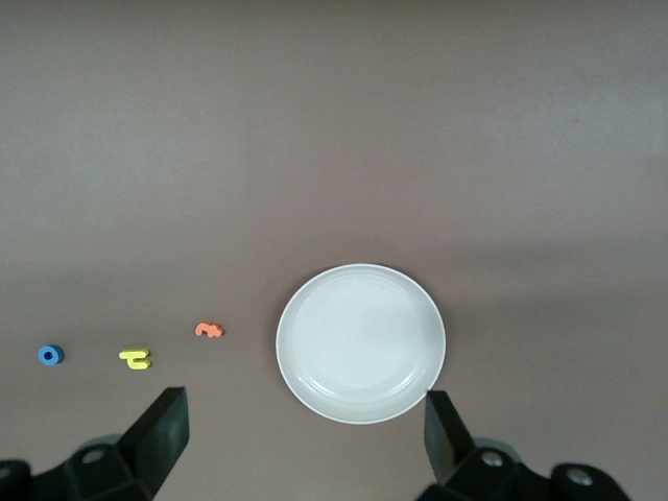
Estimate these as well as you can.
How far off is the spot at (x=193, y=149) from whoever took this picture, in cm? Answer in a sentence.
It's roughly 46.4cm from the lens.

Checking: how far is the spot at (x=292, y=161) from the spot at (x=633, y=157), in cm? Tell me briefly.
Roughly 39.0cm.

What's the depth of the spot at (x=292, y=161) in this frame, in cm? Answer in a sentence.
It's roughly 46.4cm from the lens.

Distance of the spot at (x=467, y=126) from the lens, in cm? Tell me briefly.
45.6cm from the camera.

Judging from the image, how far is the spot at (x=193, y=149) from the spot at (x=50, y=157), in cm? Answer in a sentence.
I'd say 17.0cm.

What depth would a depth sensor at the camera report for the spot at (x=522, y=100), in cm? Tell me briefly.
45.0cm.

